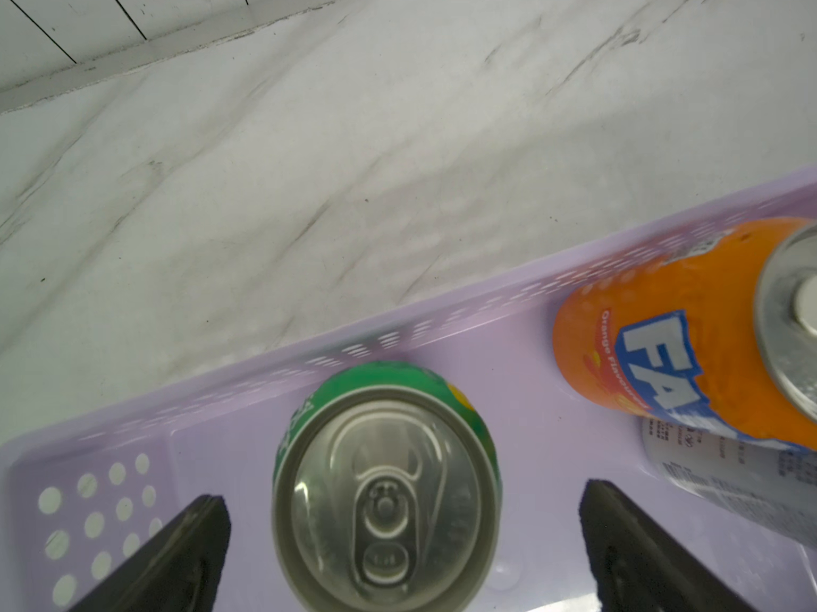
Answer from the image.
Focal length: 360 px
1. How deep is the lilac perforated basket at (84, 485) relative to the fingertips, in the gripper's pointing direction? Round it. Tell me briefly.
3 centimetres forward.
2. how far up or down should you move the gripper, in its own frame, to line up on the orange Fanta can at (711, 341)? Round it. Tell me briefly.
Estimate: 4 centimetres up.
3. Which way is the orange Fanta can at (711, 341), left or right of the gripper jaws? Tell me briefly.
Right, no doubt.
4. You're trying to reach the lilac perforated basket. Move left or right? Tell me briefly.
It's left for the lilac perforated basket.
5. What is the depth gap between the gripper fingertips and the orange Fanta can at (711, 341), along the approach direction only? Round it. Tell me briefly.
2 centimetres in the pointing direction.
